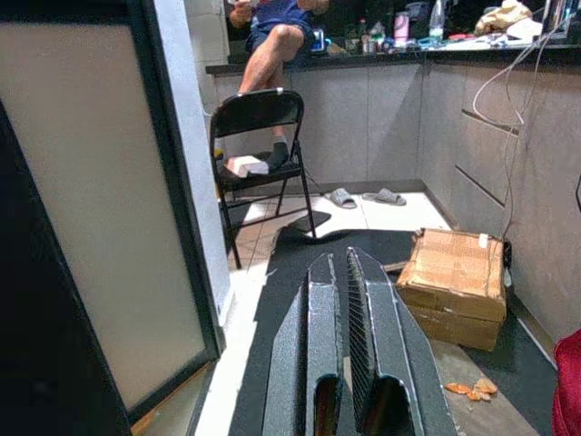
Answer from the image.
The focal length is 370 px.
Report the depth value at the spot at pixel (562,214).
[A] 29 cm
[B] 54 cm
[C] 99 cm
C
Which is the closer of the two, the spot at pixel (485,347) or the spot at pixel (266,86)?
[A] the spot at pixel (485,347)
[B] the spot at pixel (266,86)
A
Where along the depth axis is the spot at pixel (167,140), counting from the camera?
[A] 90 cm
[B] 153 cm
A
